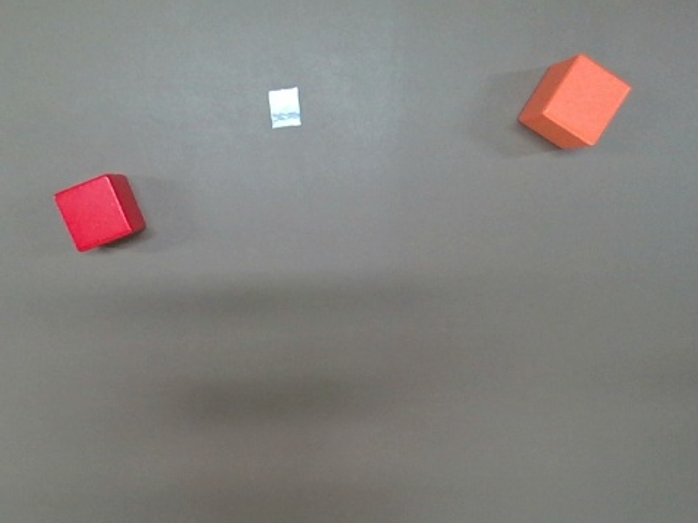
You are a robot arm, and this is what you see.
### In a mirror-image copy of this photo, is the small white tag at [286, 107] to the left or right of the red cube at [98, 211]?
left

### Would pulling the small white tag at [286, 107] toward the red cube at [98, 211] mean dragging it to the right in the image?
no

